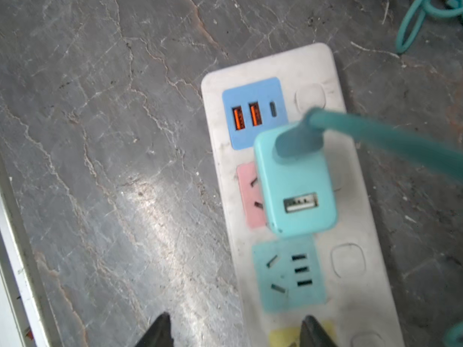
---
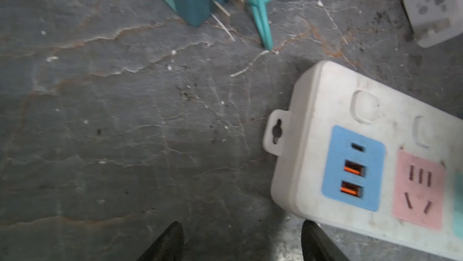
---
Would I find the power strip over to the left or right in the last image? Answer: Right
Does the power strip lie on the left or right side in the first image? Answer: Right
